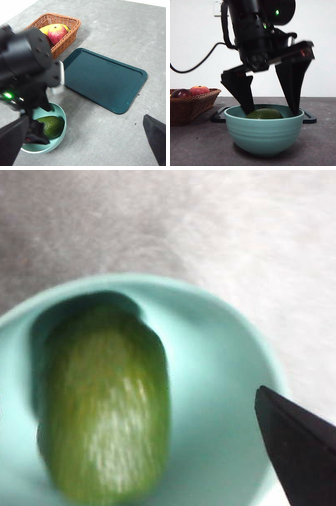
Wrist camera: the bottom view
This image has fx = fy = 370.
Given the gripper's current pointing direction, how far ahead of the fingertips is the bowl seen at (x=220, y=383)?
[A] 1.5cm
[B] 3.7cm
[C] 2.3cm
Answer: B
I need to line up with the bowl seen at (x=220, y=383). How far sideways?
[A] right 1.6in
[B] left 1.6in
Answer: A
